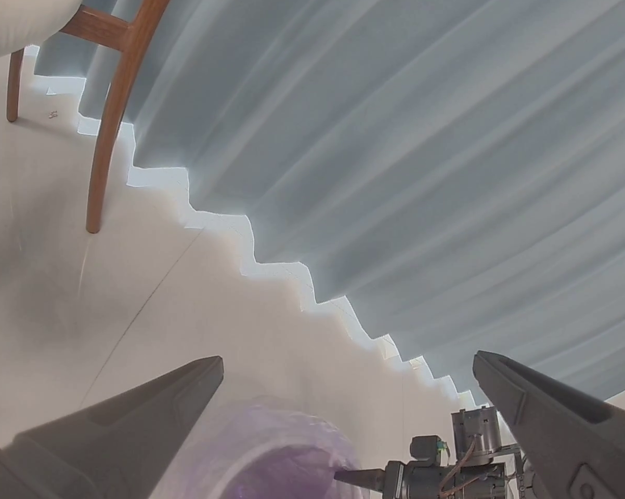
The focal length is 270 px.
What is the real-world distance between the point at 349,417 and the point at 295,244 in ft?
1.557

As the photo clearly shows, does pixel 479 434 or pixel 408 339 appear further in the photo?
pixel 408 339

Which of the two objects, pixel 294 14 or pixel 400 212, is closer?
pixel 294 14

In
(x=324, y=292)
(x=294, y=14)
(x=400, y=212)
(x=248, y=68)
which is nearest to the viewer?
(x=294, y=14)

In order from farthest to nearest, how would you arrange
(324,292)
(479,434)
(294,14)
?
(324,292) > (294,14) > (479,434)

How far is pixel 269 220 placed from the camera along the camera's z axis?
60.9 centimetres

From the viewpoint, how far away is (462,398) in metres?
1.057

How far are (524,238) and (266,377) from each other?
2.153 feet

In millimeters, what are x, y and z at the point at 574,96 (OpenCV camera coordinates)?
(497, -288, 318)

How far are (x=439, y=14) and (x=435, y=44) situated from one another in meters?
0.055

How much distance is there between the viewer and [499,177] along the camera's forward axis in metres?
0.430

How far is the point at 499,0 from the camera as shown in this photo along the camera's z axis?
0.883ft

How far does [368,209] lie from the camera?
23.64 inches

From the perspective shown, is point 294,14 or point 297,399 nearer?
point 294,14

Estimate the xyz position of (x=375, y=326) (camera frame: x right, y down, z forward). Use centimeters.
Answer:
(18.3, 23.0, 77.2)

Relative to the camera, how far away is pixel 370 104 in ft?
1.452

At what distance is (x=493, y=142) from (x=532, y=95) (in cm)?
12.1

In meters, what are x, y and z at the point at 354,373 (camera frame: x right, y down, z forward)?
(0.117, 0.361, 0.745)

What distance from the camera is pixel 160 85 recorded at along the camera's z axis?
40.1 centimetres

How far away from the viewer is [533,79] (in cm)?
32.2

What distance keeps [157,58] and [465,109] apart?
571 millimetres

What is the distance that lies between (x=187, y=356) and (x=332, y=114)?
0.525 m

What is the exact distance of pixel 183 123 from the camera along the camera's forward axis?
0.491 m
